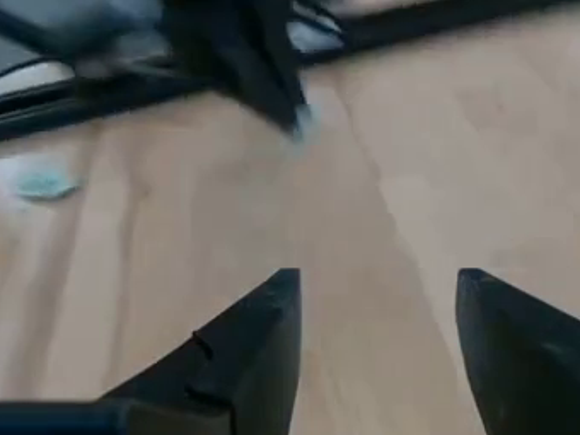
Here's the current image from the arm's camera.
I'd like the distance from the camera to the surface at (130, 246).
41.1cm or so.
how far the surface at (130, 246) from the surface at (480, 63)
Somewhere around 35.4cm.
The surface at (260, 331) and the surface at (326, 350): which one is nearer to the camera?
The surface at (260, 331) is closer.
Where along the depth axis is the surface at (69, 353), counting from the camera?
The depth is 34.7cm.
